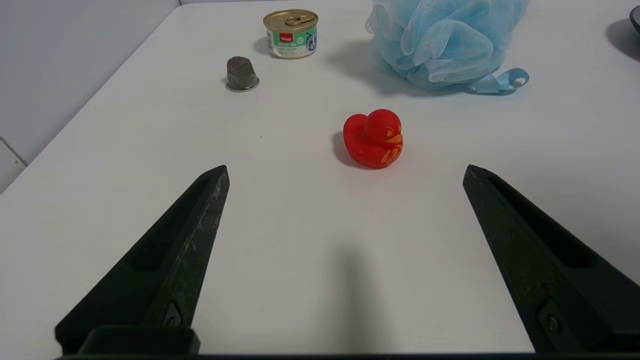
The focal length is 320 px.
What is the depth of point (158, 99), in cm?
33.7
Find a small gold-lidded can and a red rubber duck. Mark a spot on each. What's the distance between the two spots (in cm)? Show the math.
Small gold-lidded can: pixel (290, 24), depth ~ 37.8 cm
Red rubber duck: pixel (372, 134), depth ~ 23.4 cm
Gap across the image ~ 16.5 cm
Depth gap = 37.8 - 23.4 = 14.4 cm
Distance = sqrt(gap across the image**2 + depth gap**2) = sqrt(16.5**2 + 14.4**2) = 21.9 cm
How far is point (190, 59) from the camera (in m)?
0.398
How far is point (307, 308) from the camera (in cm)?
18.0
